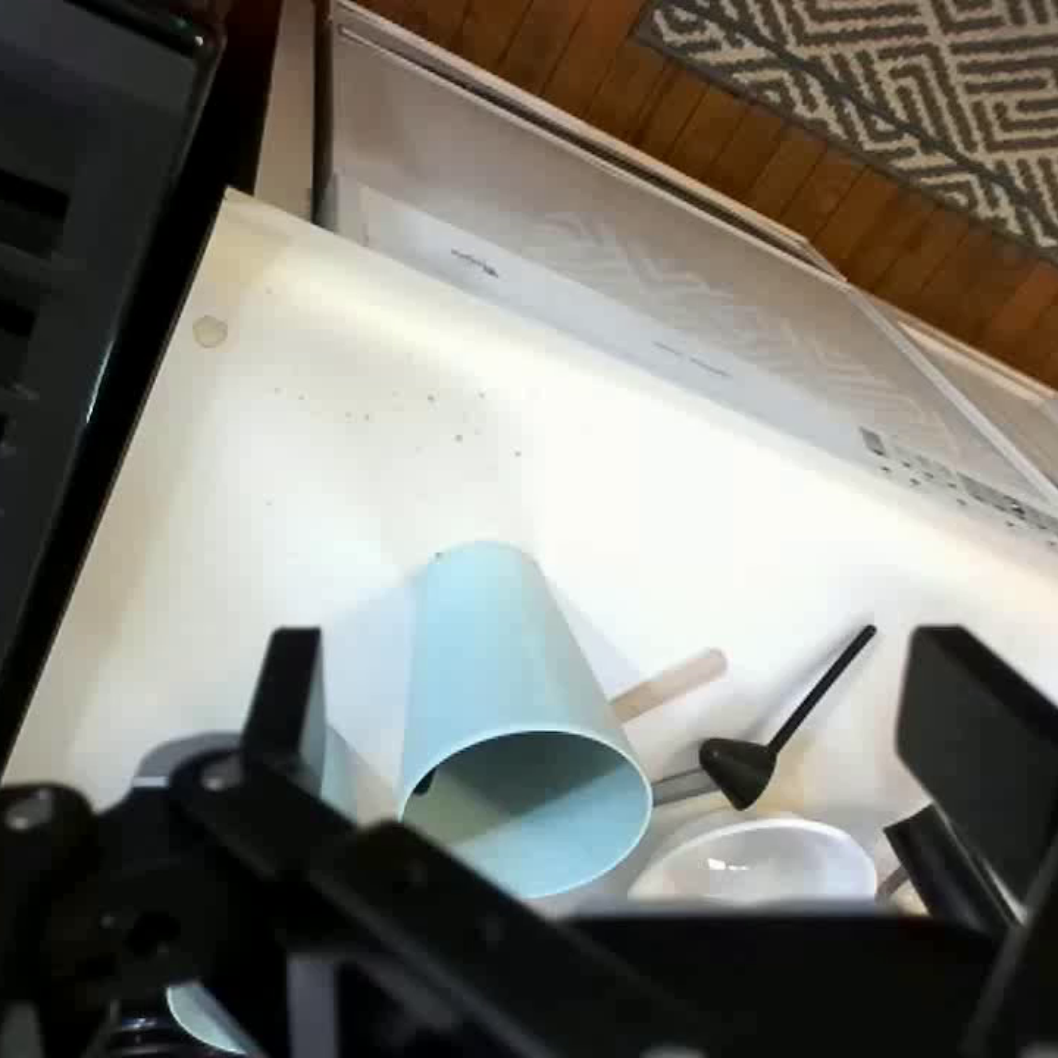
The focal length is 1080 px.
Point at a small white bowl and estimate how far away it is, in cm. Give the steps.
Position in the image: (757, 860)
Opposite edges: (655, 865), (872, 860)
Size in the image = sqrt((872 - 655)^2 + (865 - 860)^2) = 217 px
Physical size: about 10.9 cm
Distance from the camera = focal length * physical size / size in the image = 1080 * 10.9 / 217 = 54.2 cm
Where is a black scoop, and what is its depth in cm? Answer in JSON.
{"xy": [739, 766], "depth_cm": 52.9}
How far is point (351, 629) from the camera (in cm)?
48.7
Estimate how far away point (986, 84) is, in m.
1.27
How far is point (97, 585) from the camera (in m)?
0.46
